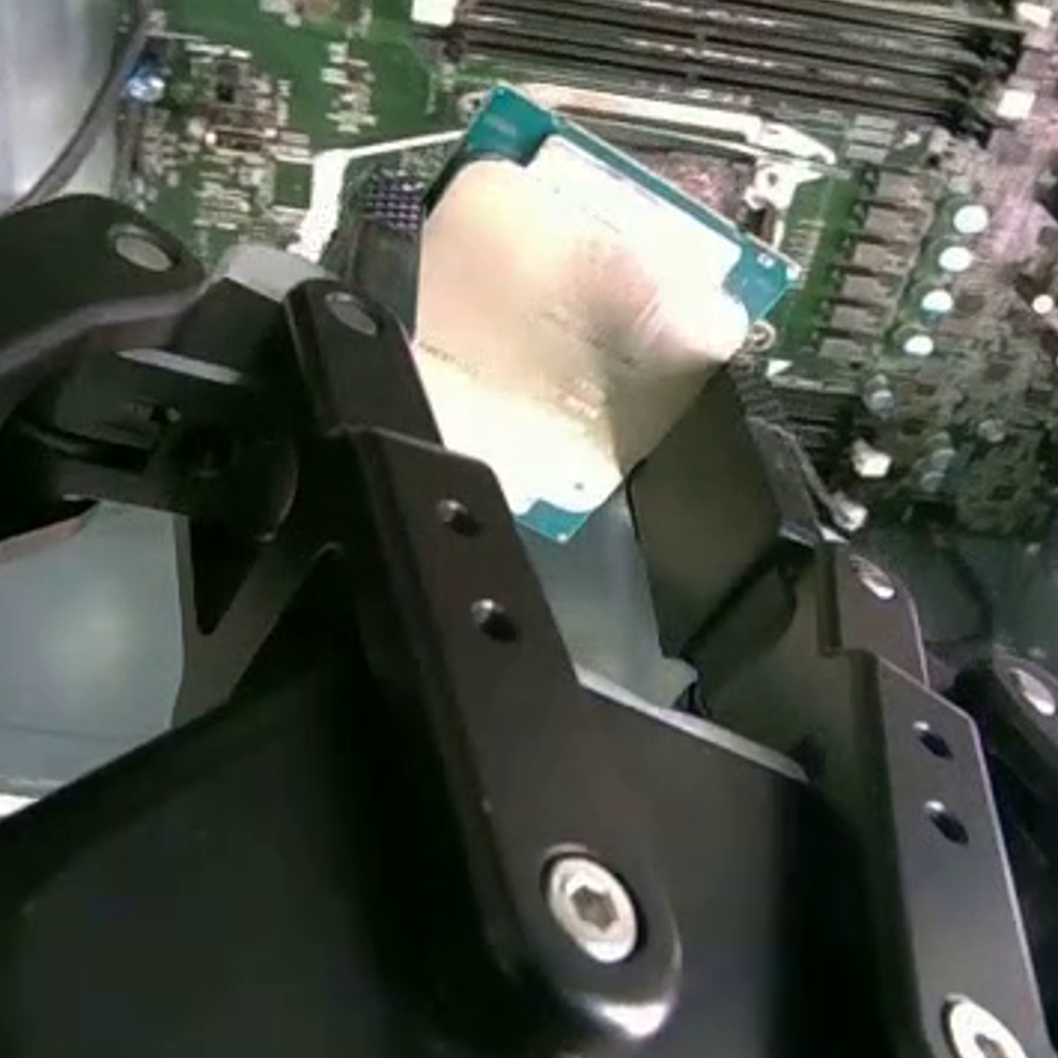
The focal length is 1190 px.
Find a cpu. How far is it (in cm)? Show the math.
Pixel: (573, 317)
Endpoints: (421, 237), (683, 408)
Size in the image = √((683 - 421)² + (408 - 237)²) = 313 px
Physical size ≈ 4.1 cm
Depth = focal length · physical size / size in the image = 1190 · 4.1 / 313 = 15.6 cm
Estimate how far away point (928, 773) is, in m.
0.088
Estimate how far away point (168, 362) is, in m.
0.102
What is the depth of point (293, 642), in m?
0.093
